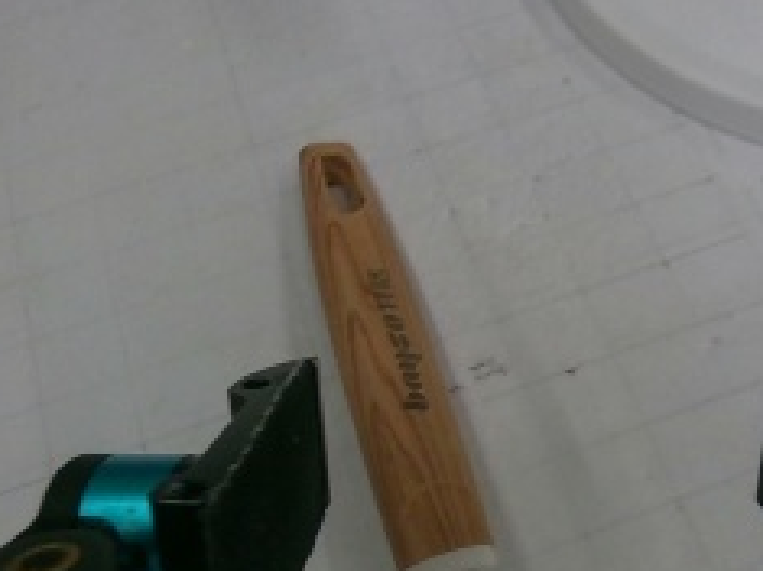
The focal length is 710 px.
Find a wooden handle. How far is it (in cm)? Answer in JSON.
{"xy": [381, 335], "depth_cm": 15.9}
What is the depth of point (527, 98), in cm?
20.8
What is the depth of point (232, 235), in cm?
19.5
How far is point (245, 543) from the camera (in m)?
0.08
